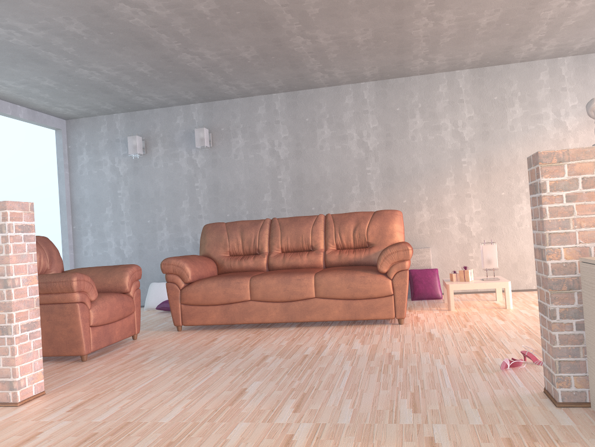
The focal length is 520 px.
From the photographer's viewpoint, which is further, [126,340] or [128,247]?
[128,247]

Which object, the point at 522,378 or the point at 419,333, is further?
the point at 419,333

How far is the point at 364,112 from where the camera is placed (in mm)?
5929

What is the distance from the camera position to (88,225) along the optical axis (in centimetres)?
664

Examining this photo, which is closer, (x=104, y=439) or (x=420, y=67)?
(x=104, y=439)

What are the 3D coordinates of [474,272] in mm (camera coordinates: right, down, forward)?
(1947, 534, 5671)

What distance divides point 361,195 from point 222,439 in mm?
4205

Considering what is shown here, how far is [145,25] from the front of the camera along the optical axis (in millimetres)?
3992

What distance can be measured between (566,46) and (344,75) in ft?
7.32

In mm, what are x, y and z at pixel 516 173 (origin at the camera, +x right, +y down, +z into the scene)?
(2372, -545, 5587)

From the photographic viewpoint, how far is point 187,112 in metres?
6.37

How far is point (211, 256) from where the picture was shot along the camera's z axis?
5177 millimetres

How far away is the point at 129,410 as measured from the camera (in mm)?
2460

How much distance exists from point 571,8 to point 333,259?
9.51 feet

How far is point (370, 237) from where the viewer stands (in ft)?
16.0

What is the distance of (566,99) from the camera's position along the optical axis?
5.49 meters

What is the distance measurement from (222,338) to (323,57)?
9.19 feet

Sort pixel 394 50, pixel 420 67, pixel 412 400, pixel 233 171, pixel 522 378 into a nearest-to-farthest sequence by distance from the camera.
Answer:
pixel 412 400 → pixel 522 378 → pixel 394 50 → pixel 420 67 → pixel 233 171

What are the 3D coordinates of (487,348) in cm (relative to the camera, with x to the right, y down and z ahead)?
(117, 77, 318)

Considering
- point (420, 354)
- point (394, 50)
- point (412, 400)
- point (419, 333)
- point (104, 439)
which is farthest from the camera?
point (394, 50)

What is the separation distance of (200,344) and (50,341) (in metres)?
1.04

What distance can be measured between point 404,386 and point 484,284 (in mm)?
2348

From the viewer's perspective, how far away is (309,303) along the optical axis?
4276 millimetres
